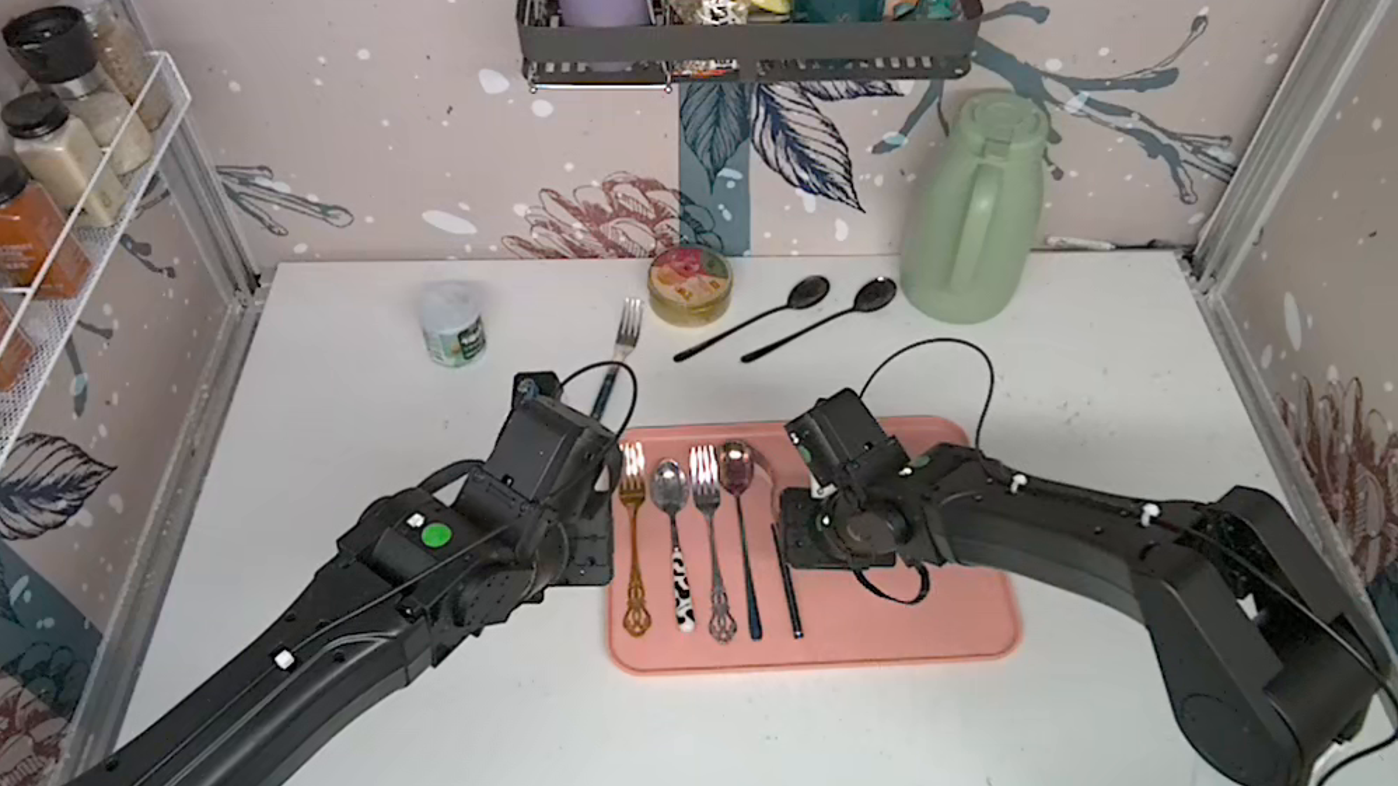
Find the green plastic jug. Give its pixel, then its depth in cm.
(970, 234), 102.2 cm
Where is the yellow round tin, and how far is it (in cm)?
(689, 286), 117.0 cm
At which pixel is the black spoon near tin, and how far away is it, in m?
(813, 289), 1.203 m
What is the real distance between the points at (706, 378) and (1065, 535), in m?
0.607
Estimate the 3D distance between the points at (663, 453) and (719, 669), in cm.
22.6
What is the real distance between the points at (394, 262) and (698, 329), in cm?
39.2
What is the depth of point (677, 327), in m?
1.191
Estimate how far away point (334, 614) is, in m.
0.495
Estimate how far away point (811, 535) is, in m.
0.864
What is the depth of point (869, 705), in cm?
89.8
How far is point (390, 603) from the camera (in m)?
0.502
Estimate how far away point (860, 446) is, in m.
0.767
